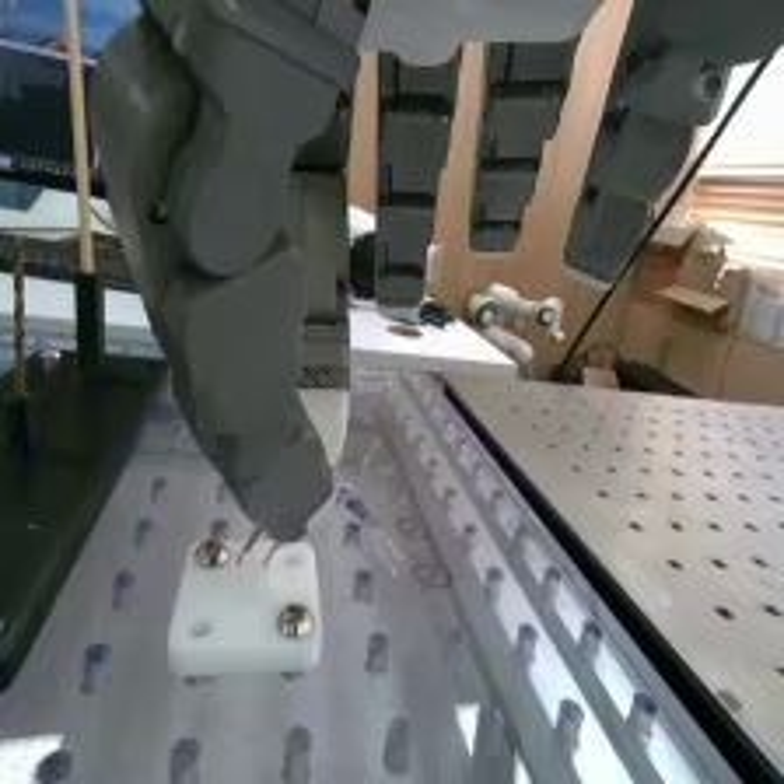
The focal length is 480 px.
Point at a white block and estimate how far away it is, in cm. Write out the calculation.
Position in the image: (229, 656)
Edges: (176, 600), (316, 600)
Span in pixels = 316 - 176 = 140 px
True span: about 3.8 cm
Depth = focal length * true span / span in pixels = 480 * 3.8 / 140 = 13.0 cm
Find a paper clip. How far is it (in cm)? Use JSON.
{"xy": [250, 547], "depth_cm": 15.3}
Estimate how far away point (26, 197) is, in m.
1.127
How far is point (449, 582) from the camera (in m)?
0.172
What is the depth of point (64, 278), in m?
0.691
